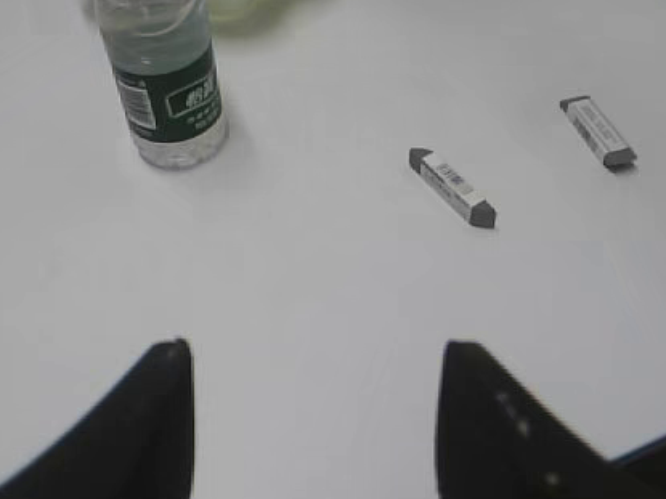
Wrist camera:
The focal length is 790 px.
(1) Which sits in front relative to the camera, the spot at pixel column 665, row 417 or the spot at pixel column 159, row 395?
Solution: spot at pixel column 159, row 395
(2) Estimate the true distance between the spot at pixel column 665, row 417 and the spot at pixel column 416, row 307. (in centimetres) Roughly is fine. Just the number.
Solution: 12
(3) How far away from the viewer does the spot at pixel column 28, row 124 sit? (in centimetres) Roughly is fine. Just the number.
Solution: 51
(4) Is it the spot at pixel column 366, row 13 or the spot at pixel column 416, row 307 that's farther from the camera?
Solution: spot at pixel column 366, row 13
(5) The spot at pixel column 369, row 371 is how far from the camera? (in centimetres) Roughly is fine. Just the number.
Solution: 39
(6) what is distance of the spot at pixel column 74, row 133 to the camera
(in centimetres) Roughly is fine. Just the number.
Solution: 50
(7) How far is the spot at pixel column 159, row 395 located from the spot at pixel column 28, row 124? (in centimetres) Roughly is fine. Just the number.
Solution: 46
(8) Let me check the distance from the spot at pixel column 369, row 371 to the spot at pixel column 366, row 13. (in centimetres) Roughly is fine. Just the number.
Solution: 29
